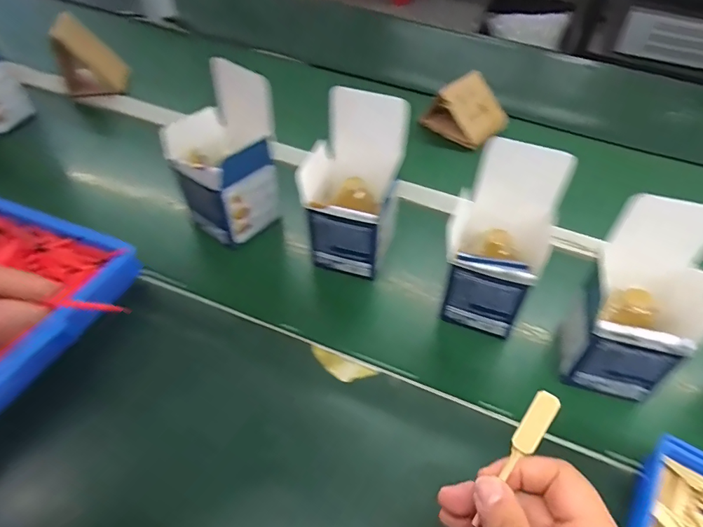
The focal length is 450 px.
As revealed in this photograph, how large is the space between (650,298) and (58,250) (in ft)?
1.96

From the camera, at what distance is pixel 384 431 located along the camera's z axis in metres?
0.41

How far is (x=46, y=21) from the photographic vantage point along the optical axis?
782mm

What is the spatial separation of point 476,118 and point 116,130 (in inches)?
24.31

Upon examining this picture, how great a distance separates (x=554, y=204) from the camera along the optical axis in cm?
41.4

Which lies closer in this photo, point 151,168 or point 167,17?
point 151,168

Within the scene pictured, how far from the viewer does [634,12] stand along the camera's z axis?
5.246ft

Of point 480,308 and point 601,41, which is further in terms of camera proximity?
point 601,41

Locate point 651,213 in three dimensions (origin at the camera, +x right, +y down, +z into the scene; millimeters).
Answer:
(257, -43, 358)

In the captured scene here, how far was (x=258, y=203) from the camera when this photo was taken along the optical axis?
0.55m

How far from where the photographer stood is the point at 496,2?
2.12 metres

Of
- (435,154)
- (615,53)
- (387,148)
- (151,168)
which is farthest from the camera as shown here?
(615,53)

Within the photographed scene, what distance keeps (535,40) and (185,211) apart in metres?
2.12

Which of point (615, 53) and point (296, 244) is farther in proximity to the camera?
point (615, 53)

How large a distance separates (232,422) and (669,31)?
194.3 centimetres

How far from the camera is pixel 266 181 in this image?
0.55 meters

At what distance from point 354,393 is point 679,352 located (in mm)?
287

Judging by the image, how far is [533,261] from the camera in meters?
0.44

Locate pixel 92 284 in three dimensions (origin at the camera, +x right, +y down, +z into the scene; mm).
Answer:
(-254, 21, 475)

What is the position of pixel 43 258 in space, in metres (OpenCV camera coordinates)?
(-0.320, -0.005, 0.505)

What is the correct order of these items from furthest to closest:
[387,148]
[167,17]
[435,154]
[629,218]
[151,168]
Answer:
[167,17]
[151,168]
[435,154]
[387,148]
[629,218]

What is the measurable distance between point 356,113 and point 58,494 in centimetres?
43.8

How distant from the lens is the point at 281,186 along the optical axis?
0.57 metres
